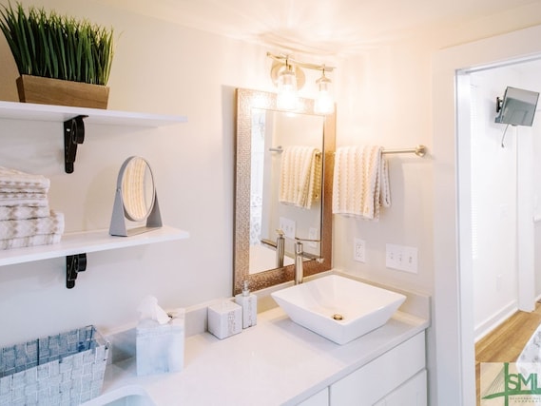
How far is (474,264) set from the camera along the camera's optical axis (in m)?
2.87

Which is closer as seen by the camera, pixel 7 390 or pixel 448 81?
pixel 7 390

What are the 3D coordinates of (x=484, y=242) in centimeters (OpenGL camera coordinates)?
(184, -34, -298)

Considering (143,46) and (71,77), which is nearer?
(71,77)

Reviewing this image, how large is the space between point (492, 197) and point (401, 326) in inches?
85.4

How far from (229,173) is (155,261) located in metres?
0.49

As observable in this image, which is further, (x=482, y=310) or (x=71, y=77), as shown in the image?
(x=482, y=310)

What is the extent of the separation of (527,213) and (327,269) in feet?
8.76

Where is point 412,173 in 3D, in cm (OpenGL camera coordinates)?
(67, 14, -163)

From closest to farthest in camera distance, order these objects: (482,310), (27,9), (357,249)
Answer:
(27,9) < (357,249) < (482,310)

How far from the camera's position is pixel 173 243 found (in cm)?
143

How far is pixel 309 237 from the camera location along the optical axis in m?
1.89

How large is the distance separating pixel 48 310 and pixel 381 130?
1.57m

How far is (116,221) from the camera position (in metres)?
1.15

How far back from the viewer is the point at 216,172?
154 cm

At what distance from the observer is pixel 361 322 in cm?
137

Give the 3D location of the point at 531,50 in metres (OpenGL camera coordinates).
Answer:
(0.94, 0.55, -1.24)

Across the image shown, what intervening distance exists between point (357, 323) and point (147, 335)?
0.76m

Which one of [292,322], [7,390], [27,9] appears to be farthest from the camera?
[292,322]

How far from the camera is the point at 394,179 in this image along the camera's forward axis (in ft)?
5.61

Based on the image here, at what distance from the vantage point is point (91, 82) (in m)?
1.04

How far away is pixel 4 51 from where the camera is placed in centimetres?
107

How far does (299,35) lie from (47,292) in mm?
1395
